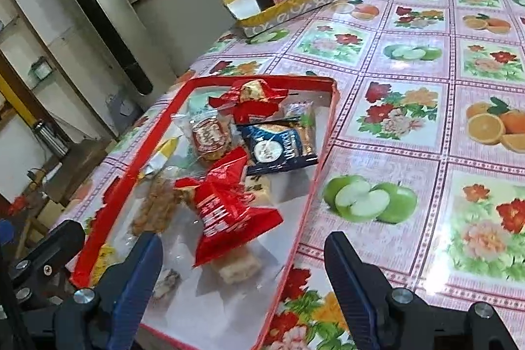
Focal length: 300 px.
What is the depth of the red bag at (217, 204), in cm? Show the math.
Real size ≈ 5.4 cm
Opposite edges: (203, 178), (239, 245)
Apparent size = √((239 - 203)² + (245 - 178)²) = 76 px
Distance = focal length × real size / apparent size = 300 × 5.4 / 76 = 21.3 cm
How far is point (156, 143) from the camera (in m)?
0.350
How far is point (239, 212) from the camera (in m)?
0.205
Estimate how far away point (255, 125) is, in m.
0.282
